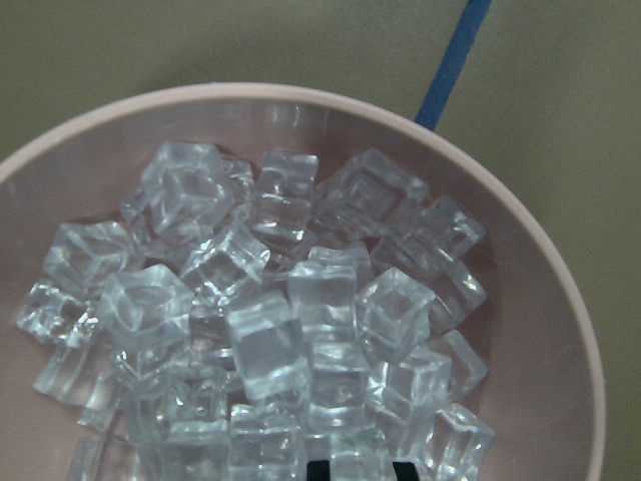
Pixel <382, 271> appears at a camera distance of 170 millimetres.
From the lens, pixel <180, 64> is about 204 millimetres away.
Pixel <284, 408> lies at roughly 166 millimetres from the camera.
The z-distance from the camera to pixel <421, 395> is 162 millimetres.
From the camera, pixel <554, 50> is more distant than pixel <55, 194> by 73 millimetres.
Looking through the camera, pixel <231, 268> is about 164 millimetres away.
